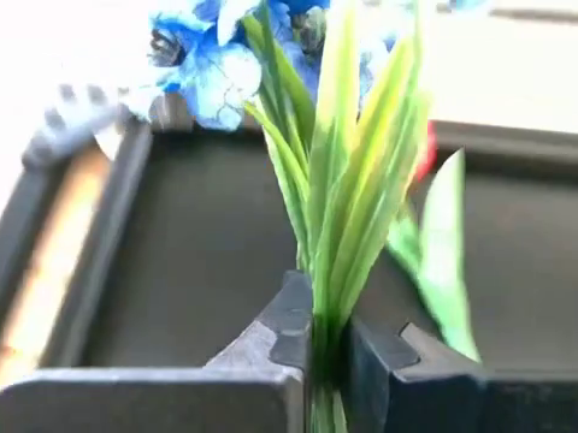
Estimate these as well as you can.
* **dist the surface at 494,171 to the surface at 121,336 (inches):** 8.5
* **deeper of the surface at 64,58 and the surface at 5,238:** surface at 64,58
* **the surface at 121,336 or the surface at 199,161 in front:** surface at 121,336
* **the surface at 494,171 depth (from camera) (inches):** 8.4
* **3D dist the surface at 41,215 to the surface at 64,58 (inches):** 3.8
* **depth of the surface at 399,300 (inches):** 7.6
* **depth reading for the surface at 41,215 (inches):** 8.1
